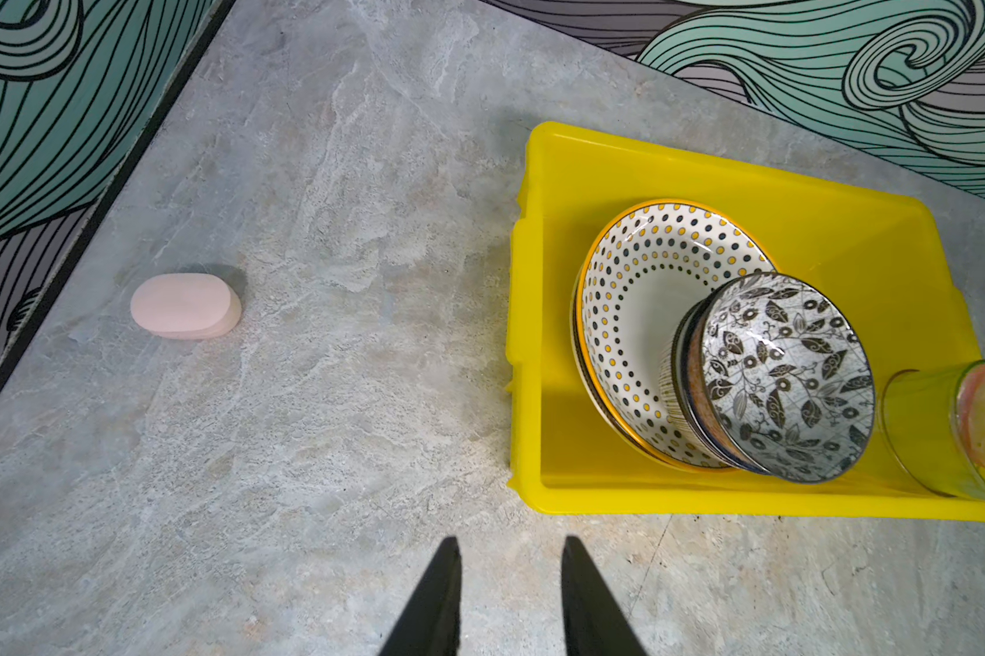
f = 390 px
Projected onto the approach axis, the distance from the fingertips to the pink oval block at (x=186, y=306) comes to 186 mm.
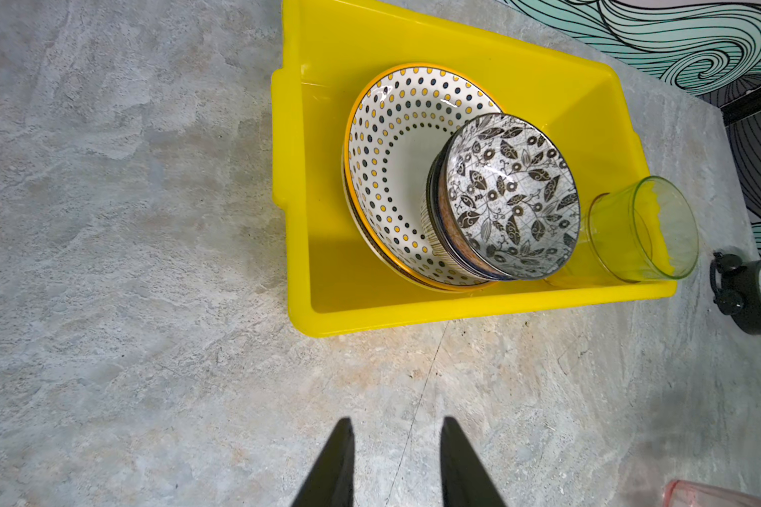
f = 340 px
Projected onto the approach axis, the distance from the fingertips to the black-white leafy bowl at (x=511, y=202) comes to 211 mm.
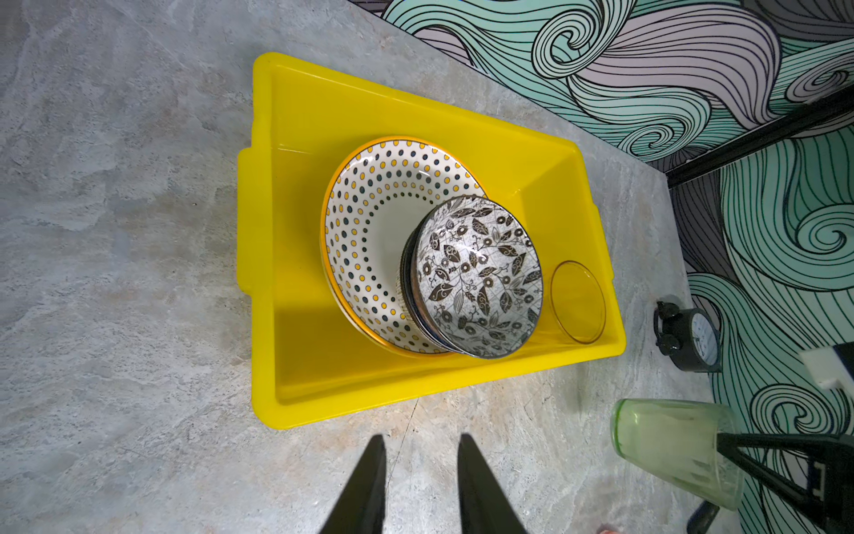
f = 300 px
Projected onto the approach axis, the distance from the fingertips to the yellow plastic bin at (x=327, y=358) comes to 152 mm.
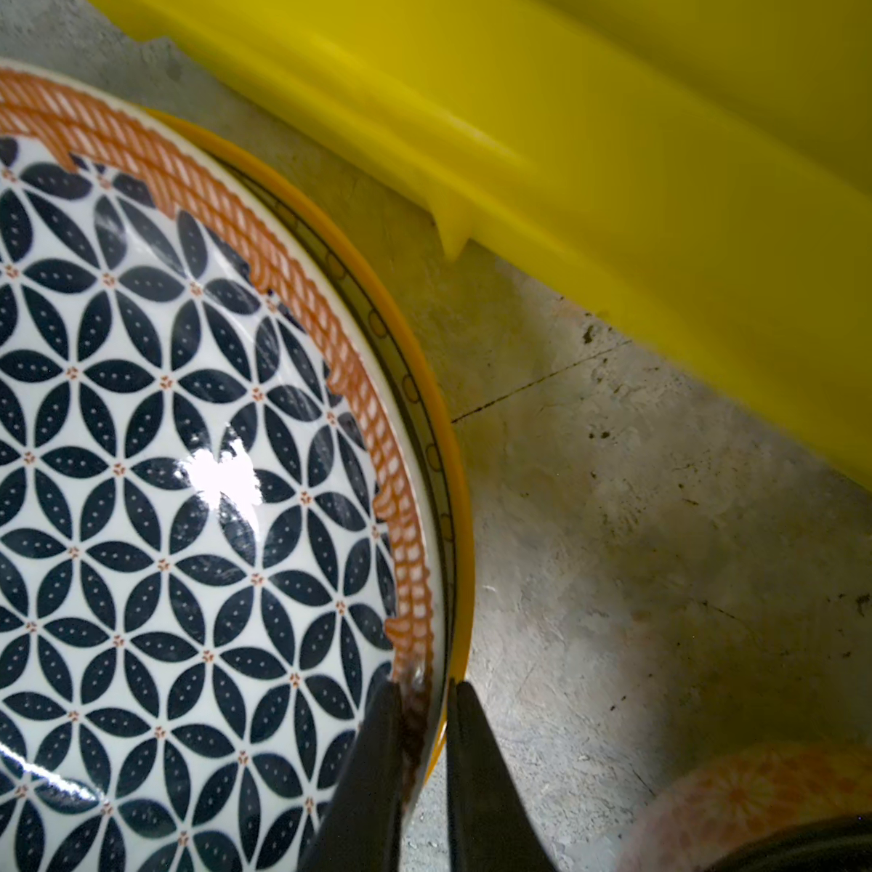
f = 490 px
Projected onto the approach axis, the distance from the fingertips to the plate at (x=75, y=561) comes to 44 mm.
